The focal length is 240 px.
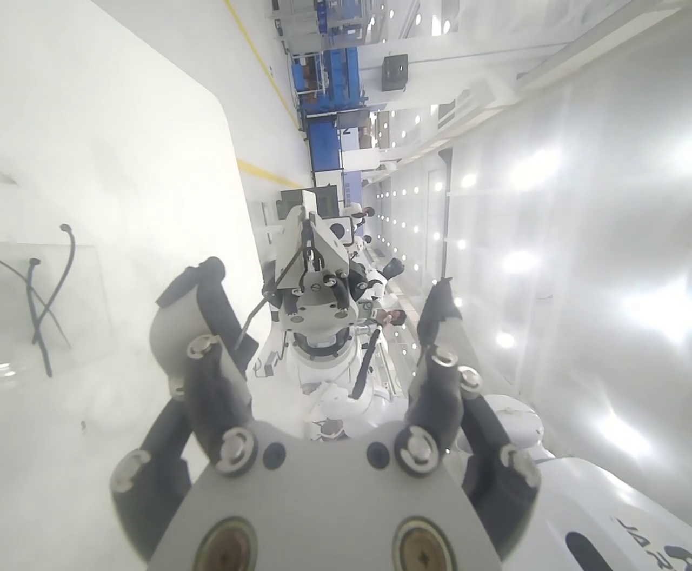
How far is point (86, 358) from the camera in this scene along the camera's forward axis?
22.3cm

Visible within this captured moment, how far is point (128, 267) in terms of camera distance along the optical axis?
0.276 m

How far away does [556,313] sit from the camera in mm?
3559

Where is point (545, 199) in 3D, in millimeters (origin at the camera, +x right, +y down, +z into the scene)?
(3182, -1254, 3614)

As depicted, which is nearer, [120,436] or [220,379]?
[220,379]

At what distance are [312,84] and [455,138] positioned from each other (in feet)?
10.359

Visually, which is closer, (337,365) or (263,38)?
(337,365)

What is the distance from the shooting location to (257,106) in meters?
2.906

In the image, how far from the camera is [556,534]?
282 millimetres

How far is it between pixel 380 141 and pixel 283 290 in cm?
700.1

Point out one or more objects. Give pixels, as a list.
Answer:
- clear sheet (81, 282)
- zip tie (248, 322)

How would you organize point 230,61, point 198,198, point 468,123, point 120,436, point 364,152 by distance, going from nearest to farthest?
point 120,436
point 198,198
point 230,61
point 468,123
point 364,152

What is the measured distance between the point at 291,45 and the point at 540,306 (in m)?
6.155

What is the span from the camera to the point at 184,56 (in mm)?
1587

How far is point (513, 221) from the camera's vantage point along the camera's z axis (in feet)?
13.367

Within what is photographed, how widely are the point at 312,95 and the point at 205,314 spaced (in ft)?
20.522

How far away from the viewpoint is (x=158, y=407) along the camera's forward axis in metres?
0.298

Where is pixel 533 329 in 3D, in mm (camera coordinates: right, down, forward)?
(3220, 736, 3863)
